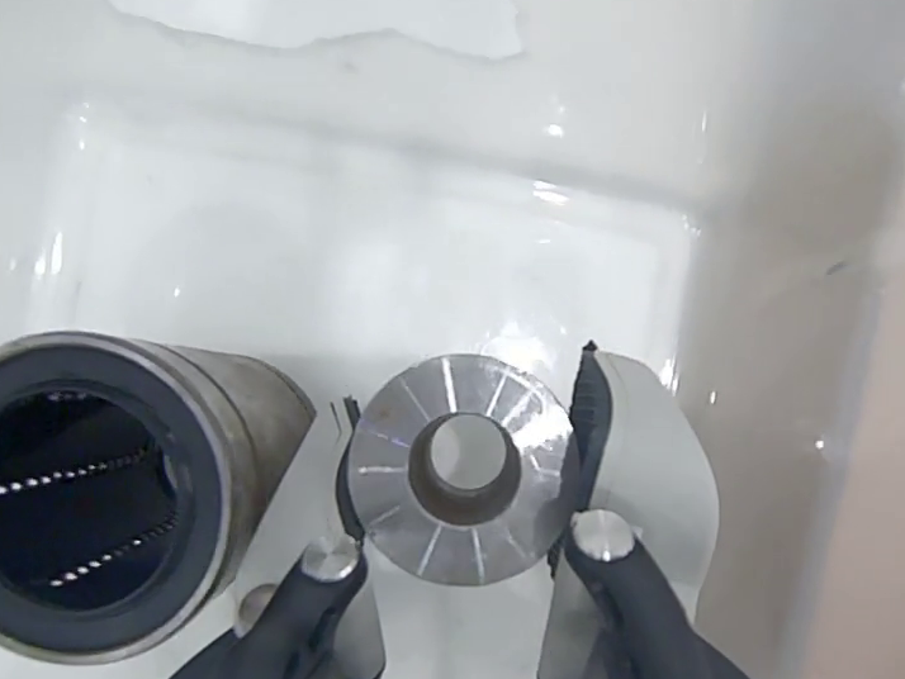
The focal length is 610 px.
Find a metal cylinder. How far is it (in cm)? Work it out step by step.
Pixel: (22, 512)
Opposite edges: (5, 643), (157, 344)
Size in the image = √((157 - 5)² + (643 - 344)²) = 335 px
Real size ≈ 5.1 cm
Distance = focal length · real size / size in the image = 610 · 5.1 / 335 = 9.3 cm
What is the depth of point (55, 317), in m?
0.155
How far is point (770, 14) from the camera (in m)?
0.089
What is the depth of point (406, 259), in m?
0.159
